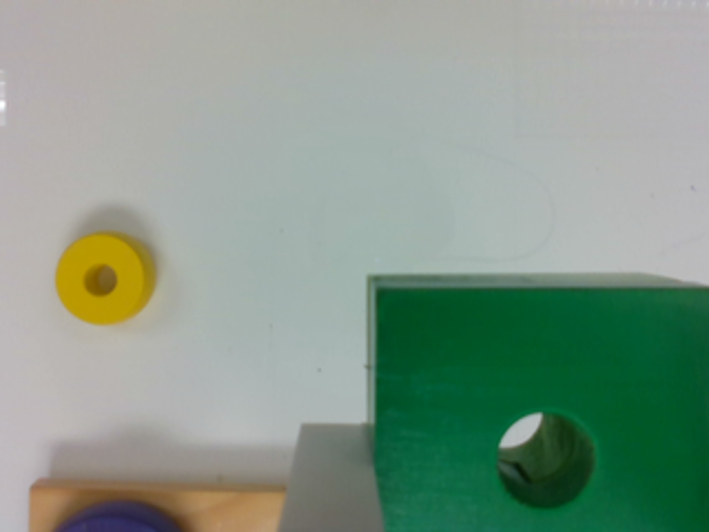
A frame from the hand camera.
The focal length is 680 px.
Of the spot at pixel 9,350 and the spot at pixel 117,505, the spot at pixel 117,505 is higher.
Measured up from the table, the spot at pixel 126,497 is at 1.9 centimeters.
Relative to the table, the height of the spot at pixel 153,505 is 2.1 centimeters.
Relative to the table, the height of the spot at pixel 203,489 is 1.5 centimeters.
